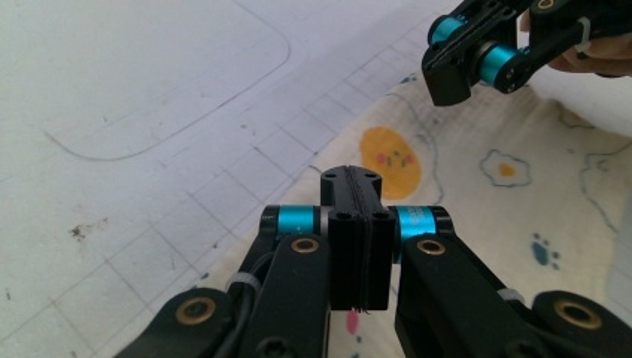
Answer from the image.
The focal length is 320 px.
Prompt: Point (433,248): more than 100 mm from the lens or not?
Response: no

Prompt: What depth does the camera see point (79,321) at? Reply in plain English.
Response: Depth: 109 mm.

Prompt: Tell me the distance from the viewpoint to point (100,273). Reply in plain English.
Response: That's 118 mm.

Prompt: Given point (455,272) and point (134,208), return the one closer to the camera. Reply in plain English.
Response: Point (455,272) sits closer.

Prompt: Can you tell how far point (376,100) is from the camera? Reply in plain English.
Response: About 199 mm.

